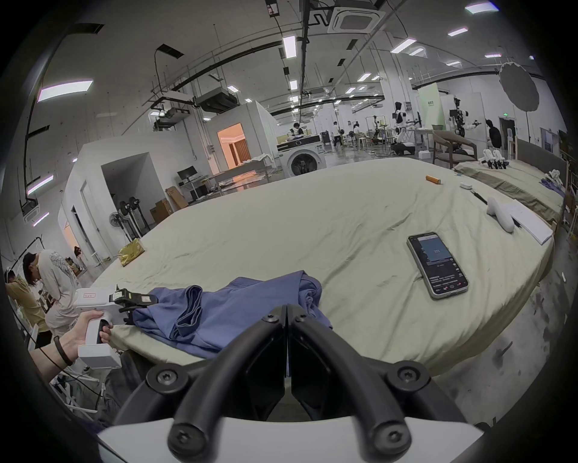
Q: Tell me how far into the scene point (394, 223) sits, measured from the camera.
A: 0.36 m
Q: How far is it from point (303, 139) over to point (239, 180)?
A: 5.09 m
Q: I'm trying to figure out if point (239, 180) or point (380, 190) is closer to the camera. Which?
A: point (380, 190)
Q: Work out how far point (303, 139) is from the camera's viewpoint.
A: 1.98 m
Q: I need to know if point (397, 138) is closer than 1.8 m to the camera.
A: no
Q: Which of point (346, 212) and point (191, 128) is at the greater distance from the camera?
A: point (191, 128)
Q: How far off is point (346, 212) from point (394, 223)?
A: 0.15 m
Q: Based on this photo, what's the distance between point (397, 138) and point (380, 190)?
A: 4.80 m
